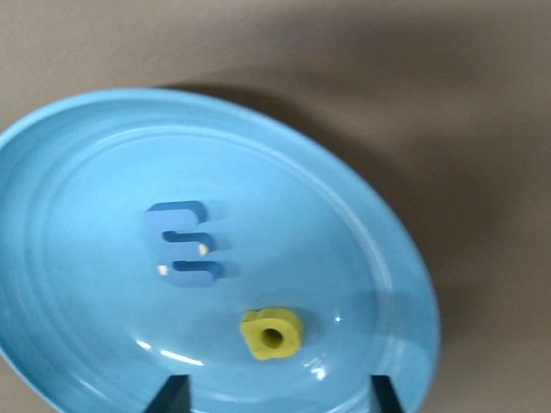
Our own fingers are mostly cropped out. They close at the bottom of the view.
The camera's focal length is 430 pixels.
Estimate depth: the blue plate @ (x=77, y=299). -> That's 200 mm.
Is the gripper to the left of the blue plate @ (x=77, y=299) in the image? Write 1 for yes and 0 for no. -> 0
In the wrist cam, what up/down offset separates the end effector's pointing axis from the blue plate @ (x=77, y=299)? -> Target offset 27 mm up.
